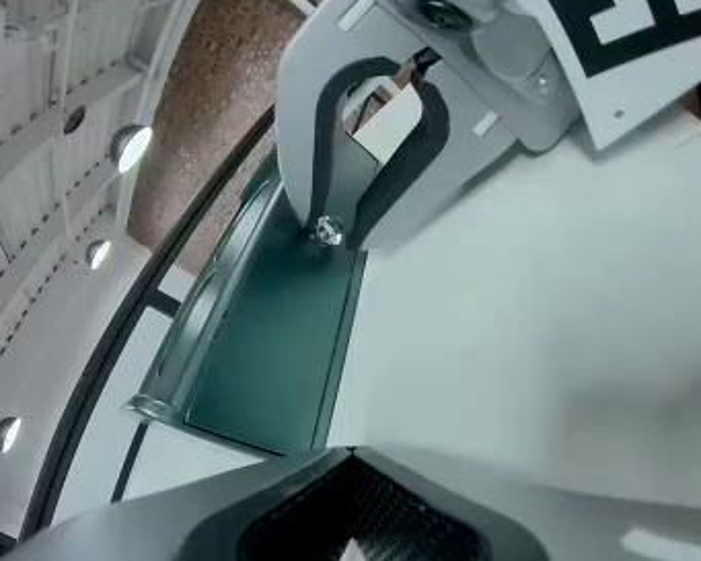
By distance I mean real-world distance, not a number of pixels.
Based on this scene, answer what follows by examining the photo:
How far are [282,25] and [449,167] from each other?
3843 mm

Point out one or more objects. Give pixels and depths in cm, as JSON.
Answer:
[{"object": "box", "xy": [278, 329], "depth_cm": 13.4}]

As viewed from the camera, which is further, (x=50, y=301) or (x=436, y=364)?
(x=50, y=301)

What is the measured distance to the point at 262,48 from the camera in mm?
2938

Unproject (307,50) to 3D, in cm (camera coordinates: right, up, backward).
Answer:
(-1.5, 8.9, -10.5)

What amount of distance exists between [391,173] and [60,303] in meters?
4.943

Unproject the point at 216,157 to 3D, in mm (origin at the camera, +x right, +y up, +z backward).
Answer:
(-1729, 1651, -3759)

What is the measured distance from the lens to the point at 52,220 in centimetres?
278.9

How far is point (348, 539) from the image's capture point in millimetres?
98

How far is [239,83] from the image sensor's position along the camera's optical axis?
318.0 centimetres

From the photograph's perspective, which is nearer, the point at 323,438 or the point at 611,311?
the point at 611,311

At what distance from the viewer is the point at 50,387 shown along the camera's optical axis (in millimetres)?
2741

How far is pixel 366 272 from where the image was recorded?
0.185 metres

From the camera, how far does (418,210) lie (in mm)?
149

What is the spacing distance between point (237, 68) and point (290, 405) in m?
4.043

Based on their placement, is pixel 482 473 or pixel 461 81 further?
pixel 461 81

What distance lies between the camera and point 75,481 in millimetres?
2345

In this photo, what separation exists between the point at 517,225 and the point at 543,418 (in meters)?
0.076
